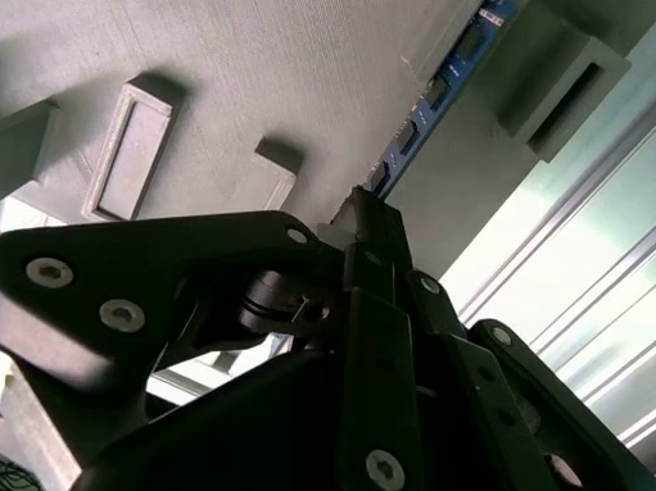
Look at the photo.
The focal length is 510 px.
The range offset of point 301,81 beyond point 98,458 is 11.5 cm.
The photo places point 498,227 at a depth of 20.2 cm.
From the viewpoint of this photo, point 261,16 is 16.3 cm away.
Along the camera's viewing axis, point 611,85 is 14.5 cm out.
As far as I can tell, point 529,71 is 16.5 cm from the camera.
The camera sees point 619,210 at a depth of 19.5 cm.
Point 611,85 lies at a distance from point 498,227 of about 7.0 cm.
